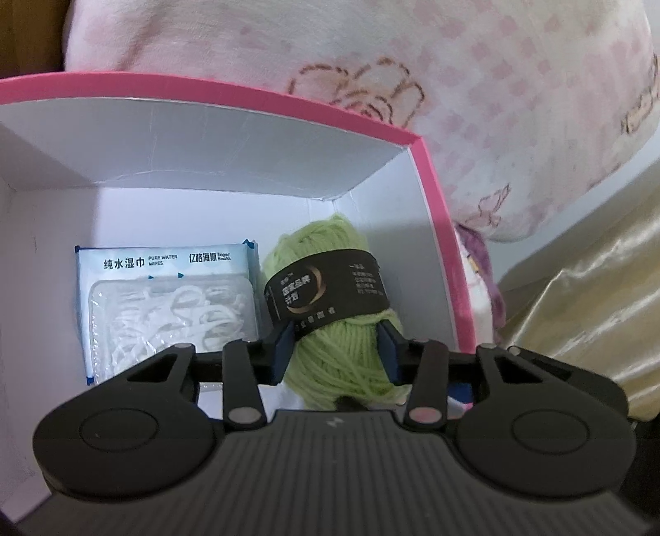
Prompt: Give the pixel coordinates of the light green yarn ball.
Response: x=342, y=355

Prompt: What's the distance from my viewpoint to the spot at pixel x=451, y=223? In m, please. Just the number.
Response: 0.180

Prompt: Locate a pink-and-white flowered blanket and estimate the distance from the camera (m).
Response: x=454, y=83, 0.173 m

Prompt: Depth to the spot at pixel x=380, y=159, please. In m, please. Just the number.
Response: 0.211

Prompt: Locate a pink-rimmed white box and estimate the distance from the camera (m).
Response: x=256, y=99, 0.136 m

